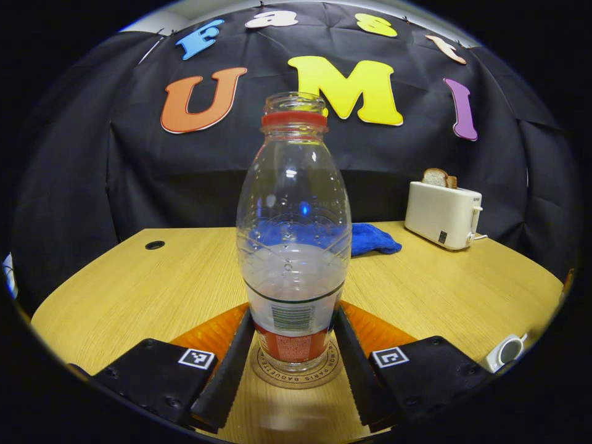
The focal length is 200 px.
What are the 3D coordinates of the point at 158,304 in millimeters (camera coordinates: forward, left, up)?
(193, 183, -122)

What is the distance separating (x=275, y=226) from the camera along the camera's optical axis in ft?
0.28

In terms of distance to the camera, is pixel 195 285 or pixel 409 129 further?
pixel 409 129

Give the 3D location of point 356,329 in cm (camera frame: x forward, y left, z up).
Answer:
(9.8, -3.6, -7.3)

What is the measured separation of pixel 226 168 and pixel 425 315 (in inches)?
20.99

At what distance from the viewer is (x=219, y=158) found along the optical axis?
467 millimetres

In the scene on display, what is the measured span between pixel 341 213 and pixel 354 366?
0.297 feet

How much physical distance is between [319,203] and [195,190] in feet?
1.67

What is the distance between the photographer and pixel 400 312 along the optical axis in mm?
186

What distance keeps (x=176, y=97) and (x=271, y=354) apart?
0.72 m

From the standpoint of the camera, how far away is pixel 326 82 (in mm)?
414

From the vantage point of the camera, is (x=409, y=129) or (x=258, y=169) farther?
(x=409, y=129)

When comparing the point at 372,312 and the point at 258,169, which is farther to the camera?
the point at 372,312

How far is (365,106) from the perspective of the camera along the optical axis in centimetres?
44.2

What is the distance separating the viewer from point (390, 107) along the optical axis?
447 millimetres

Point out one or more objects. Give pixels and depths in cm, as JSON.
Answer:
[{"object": "desk", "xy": [150, 290], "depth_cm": 22.1}, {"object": "round coaster", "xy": [328, 370], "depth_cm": 12.3}]

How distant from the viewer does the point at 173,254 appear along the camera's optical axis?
0.35m

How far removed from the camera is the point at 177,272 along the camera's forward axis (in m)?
0.28
